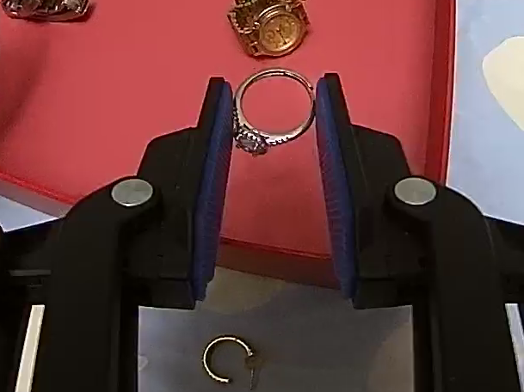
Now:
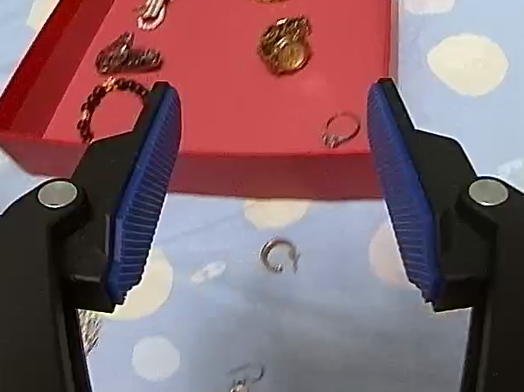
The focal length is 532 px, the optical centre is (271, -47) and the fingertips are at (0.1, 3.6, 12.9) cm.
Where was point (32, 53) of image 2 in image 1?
out of view
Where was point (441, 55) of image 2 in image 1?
[502, 64]
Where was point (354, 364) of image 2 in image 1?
out of view
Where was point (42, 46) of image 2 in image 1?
out of view
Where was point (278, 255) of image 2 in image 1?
[228, 359]
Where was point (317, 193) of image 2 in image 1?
[293, 271]
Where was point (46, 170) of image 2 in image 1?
out of view
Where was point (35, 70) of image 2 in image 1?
out of view
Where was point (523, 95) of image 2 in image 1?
out of view
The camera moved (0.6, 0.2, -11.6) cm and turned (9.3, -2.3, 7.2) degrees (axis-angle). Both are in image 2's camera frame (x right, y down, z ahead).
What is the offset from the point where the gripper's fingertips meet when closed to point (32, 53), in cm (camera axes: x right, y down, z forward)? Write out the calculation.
Match in image 1: out of view, so can't triangulate
Estimated depth: about 33.0 cm
Right of the camera: about -16.2 cm
Down from the camera: about 6.8 cm
Offset = (right, down, depth) - fingertips = (-16.2, 6.8, 33.0) - (0.1, 3.6, 12.9) = (-16.3, 3.2, 20.1) cm
Between the fingers? no
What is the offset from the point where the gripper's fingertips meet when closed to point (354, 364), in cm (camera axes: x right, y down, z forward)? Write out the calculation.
Match in image 1: out of view, so can't triangulate
Estimated depth: about 17.1 cm
Right of the camera: about 3.5 cm
Down from the camera: about 17.2 cm
Offset = (right, down, depth) - fingertips = (3.5, 17.2, 17.1) - (0.1, 3.6, 12.9) = (3.4, 13.6, 4.2) cm
Between the fingers? no
